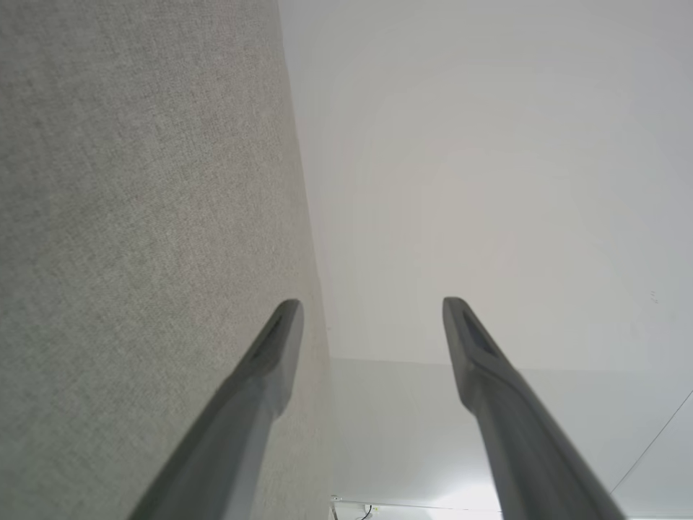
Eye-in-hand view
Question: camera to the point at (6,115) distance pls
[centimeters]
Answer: 10.0 centimeters

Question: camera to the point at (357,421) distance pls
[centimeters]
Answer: 106.2 centimeters

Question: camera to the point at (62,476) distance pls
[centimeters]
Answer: 12.7 centimeters

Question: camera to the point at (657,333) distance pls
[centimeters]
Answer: 62.0 centimeters

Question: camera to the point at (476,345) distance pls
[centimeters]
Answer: 7.9 centimeters

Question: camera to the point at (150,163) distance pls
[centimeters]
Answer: 15.0 centimeters

